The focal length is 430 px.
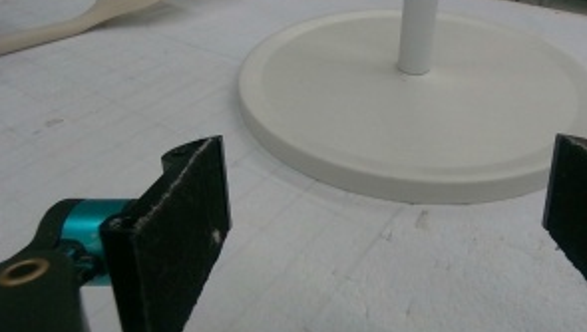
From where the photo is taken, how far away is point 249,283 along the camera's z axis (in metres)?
0.155

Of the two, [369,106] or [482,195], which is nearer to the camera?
[482,195]

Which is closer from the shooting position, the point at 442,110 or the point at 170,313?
the point at 170,313

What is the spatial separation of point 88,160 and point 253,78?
0.304 feet

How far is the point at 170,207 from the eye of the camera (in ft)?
0.247

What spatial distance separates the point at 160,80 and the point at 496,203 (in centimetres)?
20.9

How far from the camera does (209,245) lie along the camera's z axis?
0.301 ft

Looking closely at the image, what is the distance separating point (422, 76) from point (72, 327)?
0.225m

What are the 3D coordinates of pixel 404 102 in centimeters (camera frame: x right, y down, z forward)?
(5.8, -3.3, 22.1)

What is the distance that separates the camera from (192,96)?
0.850 feet

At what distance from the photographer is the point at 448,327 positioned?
13.5 cm

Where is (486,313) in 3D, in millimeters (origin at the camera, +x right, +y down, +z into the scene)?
(63, 48, 137)

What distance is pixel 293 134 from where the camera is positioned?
203mm

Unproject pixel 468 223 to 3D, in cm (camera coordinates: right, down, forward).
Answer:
(7.0, 2.3, 16.8)

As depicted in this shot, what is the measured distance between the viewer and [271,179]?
197mm

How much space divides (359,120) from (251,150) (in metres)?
0.055

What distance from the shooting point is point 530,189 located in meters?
0.177

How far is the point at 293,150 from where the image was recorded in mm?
197

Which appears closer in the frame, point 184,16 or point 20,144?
point 20,144

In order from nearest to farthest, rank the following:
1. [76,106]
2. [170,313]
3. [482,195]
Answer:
[170,313] → [482,195] → [76,106]

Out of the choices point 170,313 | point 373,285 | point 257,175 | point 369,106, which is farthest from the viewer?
point 369,106

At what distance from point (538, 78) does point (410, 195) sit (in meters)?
0.125

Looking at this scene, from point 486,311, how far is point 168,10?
0.347 metres
